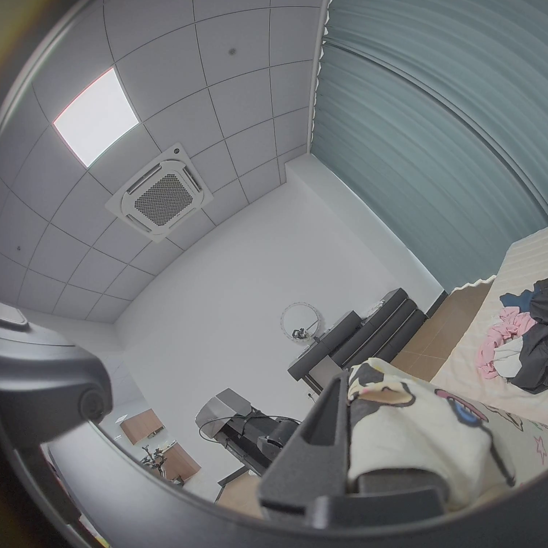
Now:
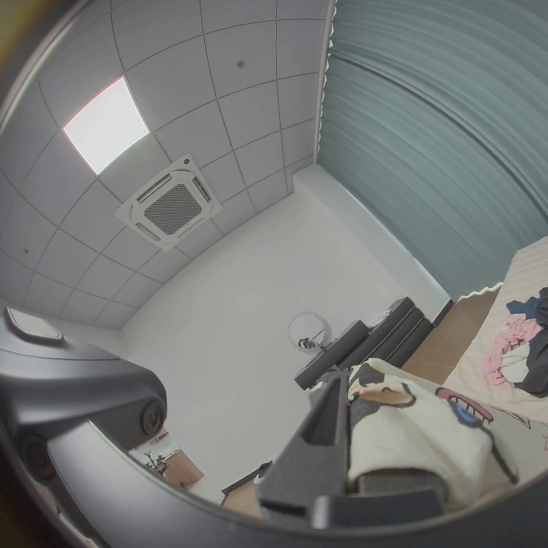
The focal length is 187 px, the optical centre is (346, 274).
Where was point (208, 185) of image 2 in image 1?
[199, 174]
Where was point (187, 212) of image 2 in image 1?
[178, 202]
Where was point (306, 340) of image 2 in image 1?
[300, 331]
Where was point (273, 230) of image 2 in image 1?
[265, 220]
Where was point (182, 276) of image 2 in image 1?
[174, 267]
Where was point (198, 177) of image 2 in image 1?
[188, 166]
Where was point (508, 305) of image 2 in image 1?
[502, 298]
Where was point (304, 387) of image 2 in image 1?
[297, 378]
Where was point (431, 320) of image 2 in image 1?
[424, 311]
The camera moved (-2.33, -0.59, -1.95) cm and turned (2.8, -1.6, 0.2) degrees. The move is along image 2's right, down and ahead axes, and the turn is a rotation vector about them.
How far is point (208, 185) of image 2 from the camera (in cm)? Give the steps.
Match in image 1: (199, 174)
Lens distortion: too large to triangulate
Estimated depth ≈ 167.5 cm
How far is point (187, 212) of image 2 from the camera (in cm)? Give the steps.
Match in image 1: (178, 202)
Lens distortion: too large to triangulate
Estimated depth ≈ 167.8 cm
